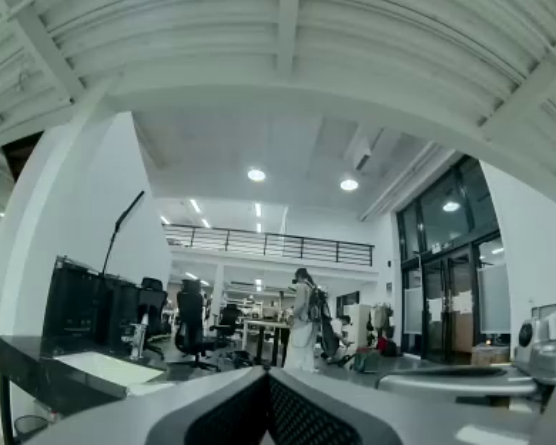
Are the camera and the point at (96, 390) less than 0.7 feet apart?
Answer:
No.
Range to the point at (198, 341)? Reply in plain English.
Answer:
Seen from the camera, the point at (198, 341) lies at a depth of 6.7 feet.
Tell me if the point at (253, 261) is farther away than the point at (429, 99).
Answer:
Yes.
Which one's nearer, the point at (394, 211) or the point at (153, 293)? Reply in plain English.
Answer:
Between the point at (394, 211) and the point at (153, 293), the one closer to the camera is the point at (153, 293).
Tell me the distance from the camera to the point at (385, 311). Reply in plain English.
Answer:
The point at (385, 311) appears at a camera distance of 17.5 feet.
Estimate the real-world distance between the point at (429, 99) and the point at (198, 341). Reply in plain English.
Answer:
The 3D distance between the point at (429, 99) and the point at (198, 341) comes to 10.5 feet.
how far apart the point at (394, 211) and the point at (253, 261)
Reply in plain English.
Answer:
Going straight from the point at (394, 211) to the point at (253, 261) covers 15.4 feet.
